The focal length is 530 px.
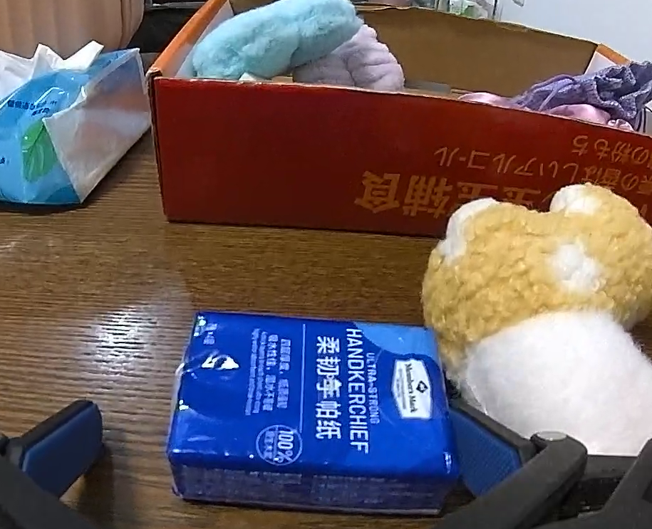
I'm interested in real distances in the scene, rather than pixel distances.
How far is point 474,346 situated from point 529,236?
0.121 ft

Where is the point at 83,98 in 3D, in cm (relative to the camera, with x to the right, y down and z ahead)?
(-11.7, -8.3, 23.3)

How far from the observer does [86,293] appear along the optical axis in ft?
0.634

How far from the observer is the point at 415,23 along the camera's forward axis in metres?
0.386

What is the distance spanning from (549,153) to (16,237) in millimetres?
242

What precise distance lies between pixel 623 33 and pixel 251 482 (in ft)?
4.234

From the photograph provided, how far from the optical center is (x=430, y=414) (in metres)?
0.135

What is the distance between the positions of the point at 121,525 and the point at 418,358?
0.095 meters

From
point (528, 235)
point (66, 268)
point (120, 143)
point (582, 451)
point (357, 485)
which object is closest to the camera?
point (582, 451)

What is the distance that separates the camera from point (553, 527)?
6.4cm

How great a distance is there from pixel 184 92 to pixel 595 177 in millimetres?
185

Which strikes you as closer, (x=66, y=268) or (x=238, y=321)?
(x=238, y=321)

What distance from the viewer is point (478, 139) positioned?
21.2 cm

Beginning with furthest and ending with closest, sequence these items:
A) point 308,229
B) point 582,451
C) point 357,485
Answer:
point 308,229, point 357,485, point 582,451

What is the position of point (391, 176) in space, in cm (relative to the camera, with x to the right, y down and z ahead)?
(2.8, -3.7, 22.3)

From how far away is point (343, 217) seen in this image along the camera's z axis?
0.237m

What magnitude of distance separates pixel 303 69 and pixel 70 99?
11.9 centimetres

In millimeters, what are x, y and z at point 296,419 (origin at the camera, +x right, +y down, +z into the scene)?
(-7, 39, 130)

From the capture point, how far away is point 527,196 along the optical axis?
0.232 metres

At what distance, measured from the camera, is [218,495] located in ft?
0.424

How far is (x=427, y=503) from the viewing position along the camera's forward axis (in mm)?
131

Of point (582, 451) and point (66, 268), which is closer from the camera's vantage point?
point (582, 451)

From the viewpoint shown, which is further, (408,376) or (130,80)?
(130,80)
